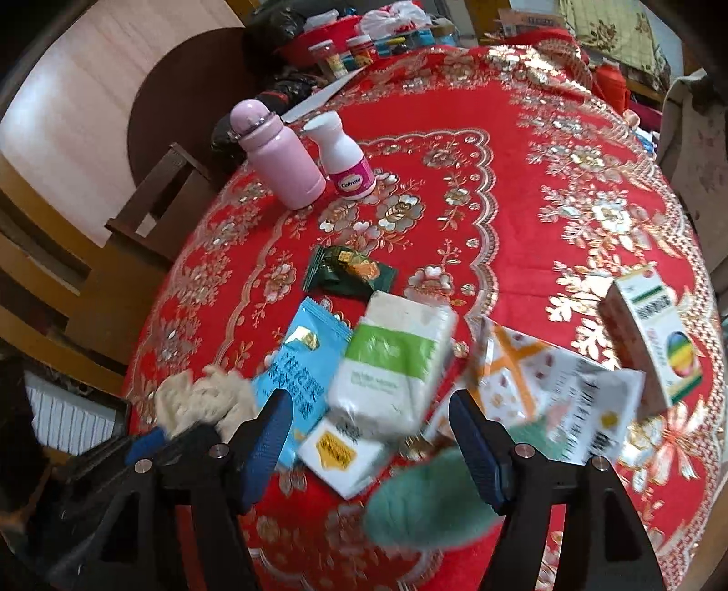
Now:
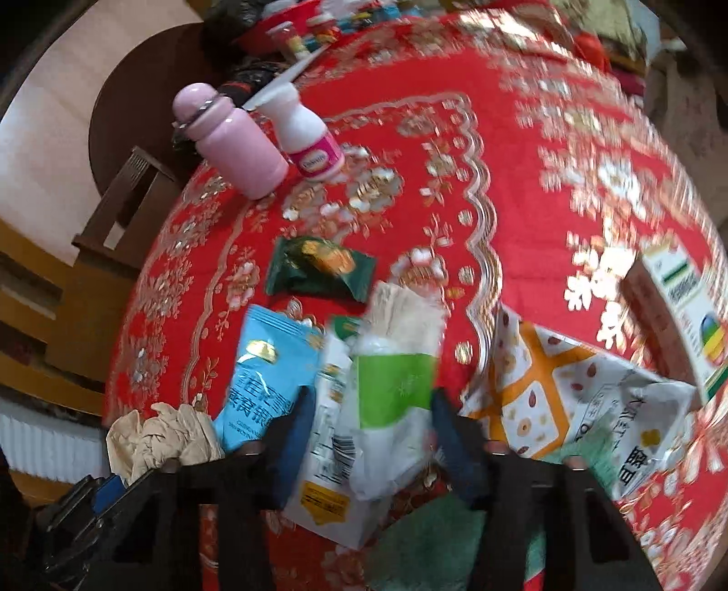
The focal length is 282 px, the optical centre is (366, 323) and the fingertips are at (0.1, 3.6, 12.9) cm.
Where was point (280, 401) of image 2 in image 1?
[311, 383]
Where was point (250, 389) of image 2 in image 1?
[289, 367]
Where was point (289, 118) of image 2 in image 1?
[333, 144]
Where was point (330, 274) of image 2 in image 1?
[359, 280]
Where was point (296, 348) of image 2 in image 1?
[331, 339]
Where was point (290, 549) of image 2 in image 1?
[297, 507]
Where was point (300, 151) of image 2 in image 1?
[339, 173]
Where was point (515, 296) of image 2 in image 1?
[506, 308]
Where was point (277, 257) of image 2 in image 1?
[314, 262]
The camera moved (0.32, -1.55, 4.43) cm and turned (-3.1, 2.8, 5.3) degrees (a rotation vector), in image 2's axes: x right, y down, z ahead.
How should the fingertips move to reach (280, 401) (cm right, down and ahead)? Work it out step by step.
Same point in image 1: (311, 383)
Lens distortion: too large to triangulate
Depth: about 16.2 cm
Right of the camera: about -5.2 cm
Down from the camera: about 4.8 cm
From the fingertips = (right, down, depth) - fingertips = (-5.2, 4.8, 16.2) - (0.1, 3.6, 12.9) = (-5.3, 1.2, 3.3) cm
Between the fingers? no
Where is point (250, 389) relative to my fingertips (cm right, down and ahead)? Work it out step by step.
Same point in image 1: (289, 367)
Lens distortion: too large to triangulate
Depth: about 16.8 cm
Right of the camera: about -7.5 cm
Down from the camera: about 4.3 cm
From the fingertips = (right, down, depth) - fingertips = (-7.5, 4.3, 16.8) - (0.1, 3.6, 12.9) = (-7.6, 0.7, 3.9) cm
Between the fingers? no
